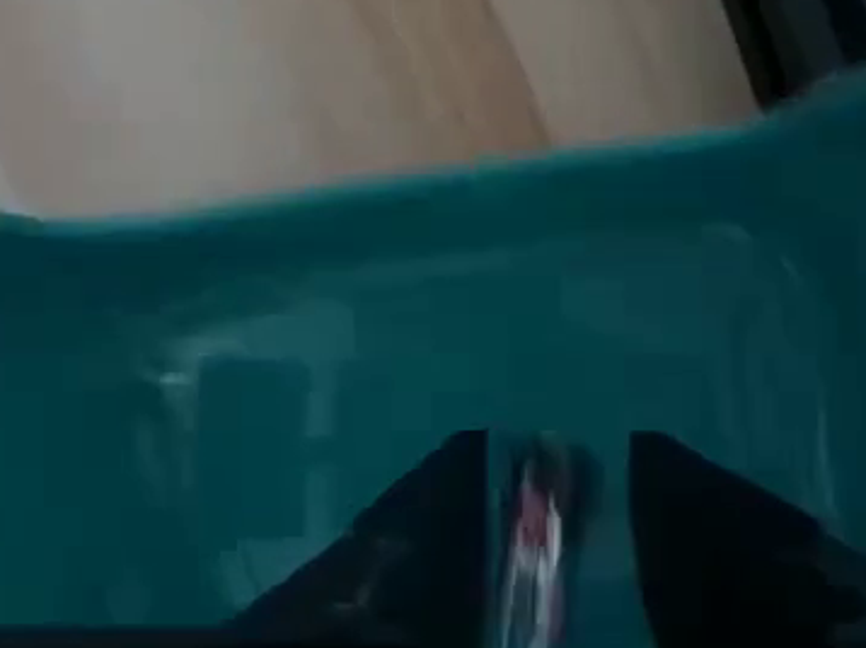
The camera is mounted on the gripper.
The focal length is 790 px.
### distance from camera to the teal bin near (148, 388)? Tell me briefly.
Around 5.2 inches.

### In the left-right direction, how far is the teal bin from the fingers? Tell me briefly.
Something like 2.6 inches to the left.

